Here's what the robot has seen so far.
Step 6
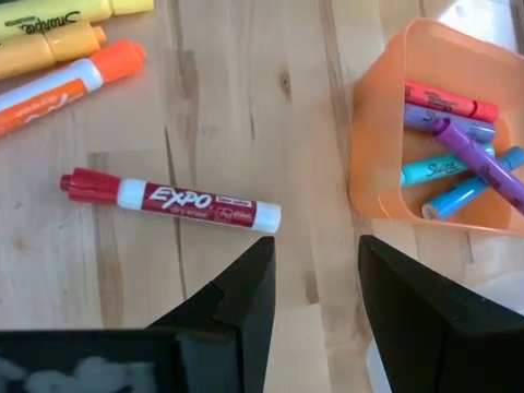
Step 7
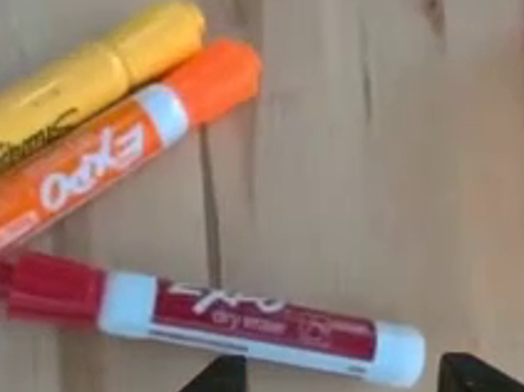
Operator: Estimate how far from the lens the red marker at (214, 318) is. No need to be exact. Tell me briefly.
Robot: Around 0.22 m.
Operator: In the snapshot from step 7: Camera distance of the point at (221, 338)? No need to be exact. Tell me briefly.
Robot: It's roughly 0.22 m from the lens.
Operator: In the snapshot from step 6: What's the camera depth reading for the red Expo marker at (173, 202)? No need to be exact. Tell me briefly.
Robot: The depth is 0.20 m.
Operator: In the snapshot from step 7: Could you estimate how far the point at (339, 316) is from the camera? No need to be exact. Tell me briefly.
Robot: It's 0.23 m away.
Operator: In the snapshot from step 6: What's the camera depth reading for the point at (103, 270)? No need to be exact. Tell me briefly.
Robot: I'd say 0.20 m.
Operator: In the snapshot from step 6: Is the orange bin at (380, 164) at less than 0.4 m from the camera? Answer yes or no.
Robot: yes
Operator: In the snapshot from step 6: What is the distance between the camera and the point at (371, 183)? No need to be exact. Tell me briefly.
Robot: The depth is 0.22 m.
